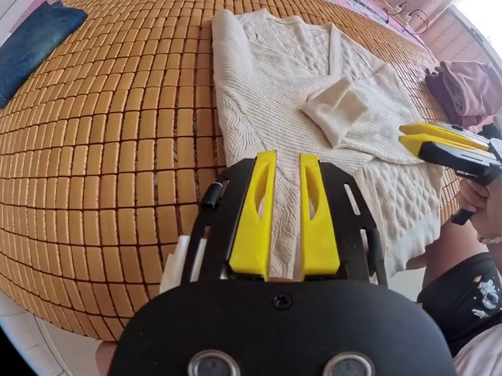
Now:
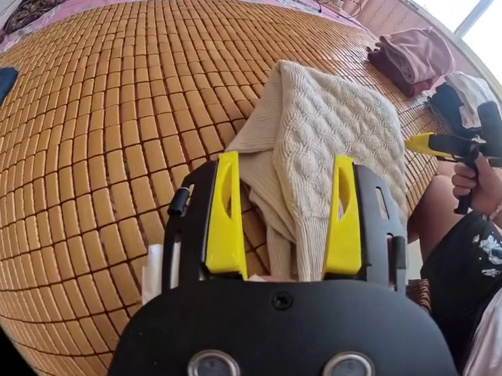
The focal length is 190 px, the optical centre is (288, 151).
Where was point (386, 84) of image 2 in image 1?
[436, 110]
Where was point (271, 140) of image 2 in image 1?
moved
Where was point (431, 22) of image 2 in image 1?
[492, 58]
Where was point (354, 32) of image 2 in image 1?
[416, 50]
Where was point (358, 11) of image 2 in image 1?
[424, 29]
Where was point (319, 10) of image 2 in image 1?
[387, 21]
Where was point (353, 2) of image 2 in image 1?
[420, 19]
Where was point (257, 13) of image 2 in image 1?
[329, 13]
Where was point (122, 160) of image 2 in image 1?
[190, 118]
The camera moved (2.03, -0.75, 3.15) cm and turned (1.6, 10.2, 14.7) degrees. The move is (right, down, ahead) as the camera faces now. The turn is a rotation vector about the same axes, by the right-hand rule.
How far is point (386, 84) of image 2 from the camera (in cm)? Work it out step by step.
Same point in image 1: (436, 110)
Lens distortion: too large to triangulate
Depth by eye ~ 62.9 cm
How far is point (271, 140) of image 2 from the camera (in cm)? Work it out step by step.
Same point in image 1: it moved, so can't triangulate
Depth by eye ~ 21.8 cm
